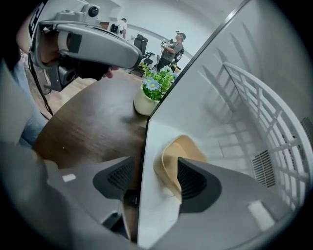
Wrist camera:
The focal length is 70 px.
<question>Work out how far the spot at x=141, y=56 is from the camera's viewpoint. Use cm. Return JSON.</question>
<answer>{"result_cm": 6.6}</answer>
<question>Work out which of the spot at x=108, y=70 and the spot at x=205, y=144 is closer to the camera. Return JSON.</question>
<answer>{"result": "spot at x=108, y=70"}</answer>
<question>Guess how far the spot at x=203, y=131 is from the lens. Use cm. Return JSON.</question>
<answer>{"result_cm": 22.5}</answer>
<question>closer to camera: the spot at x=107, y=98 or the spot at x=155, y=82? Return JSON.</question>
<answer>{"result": "spot at x=155, y=82"}</answer>
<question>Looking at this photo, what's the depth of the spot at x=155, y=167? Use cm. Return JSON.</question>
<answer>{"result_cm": 12.9}</answer>
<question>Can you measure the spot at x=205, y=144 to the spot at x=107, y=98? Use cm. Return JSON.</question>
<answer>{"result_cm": 40.2}</answer>
